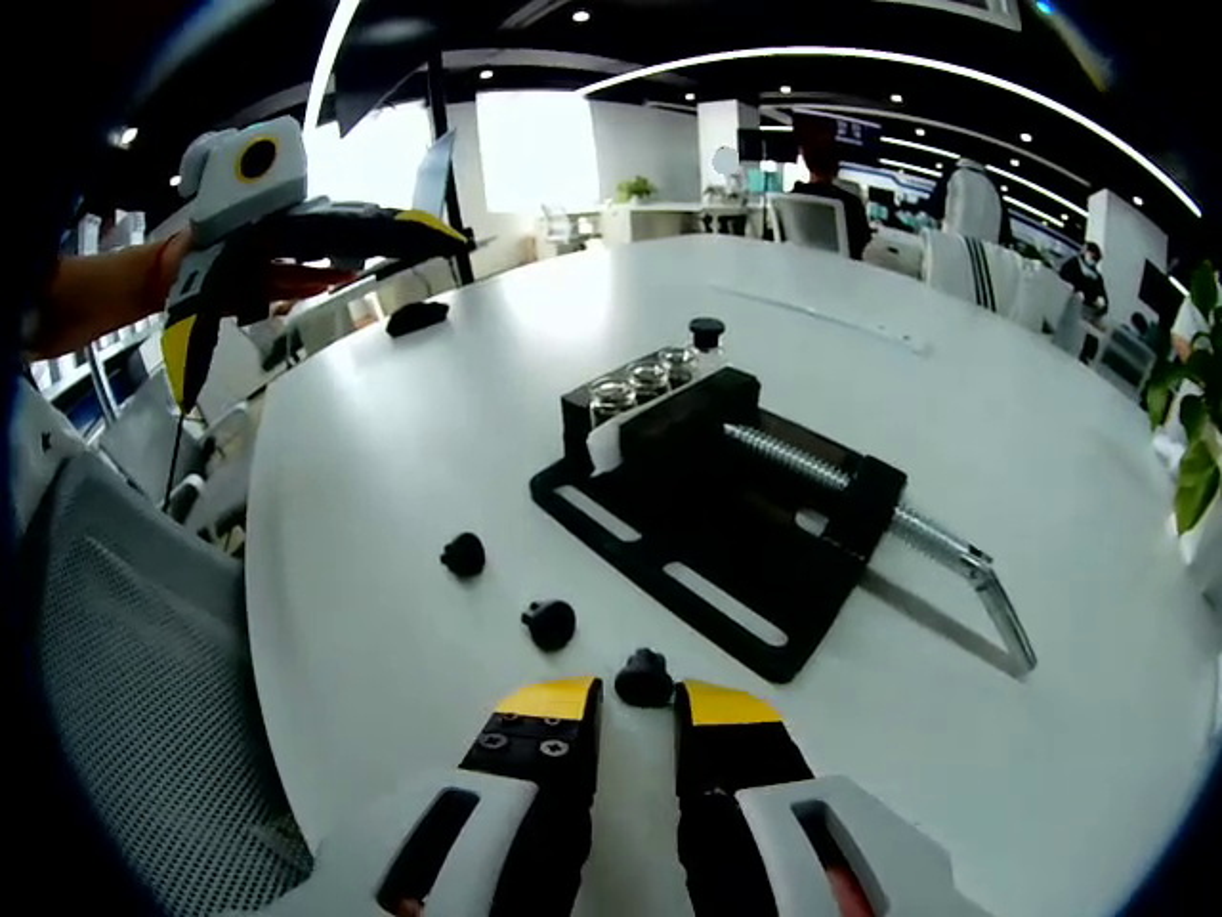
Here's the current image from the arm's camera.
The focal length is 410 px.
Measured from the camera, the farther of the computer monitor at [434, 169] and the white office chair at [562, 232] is the white office chair.
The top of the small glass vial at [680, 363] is 0.05 m above the table.
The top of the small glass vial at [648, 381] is 0.05 m above the table.
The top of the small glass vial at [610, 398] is 0.05 m above the table.
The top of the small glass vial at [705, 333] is 0.07 m above the table.
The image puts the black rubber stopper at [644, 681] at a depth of 0.12 m.
